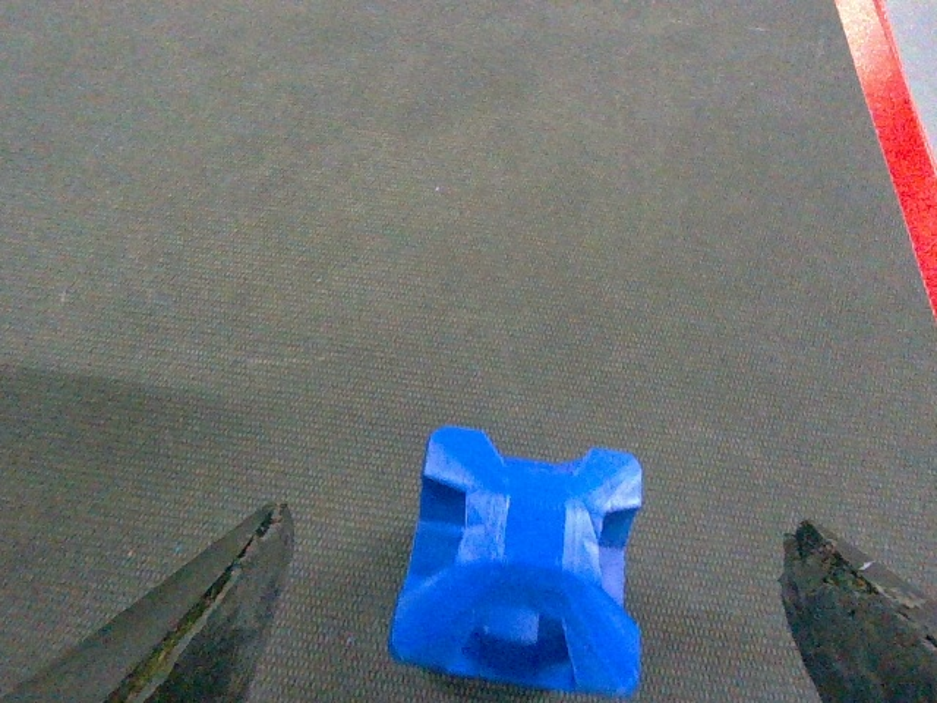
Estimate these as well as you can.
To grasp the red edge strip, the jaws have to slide right.
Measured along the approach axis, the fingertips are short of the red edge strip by 21.9 centimeters.
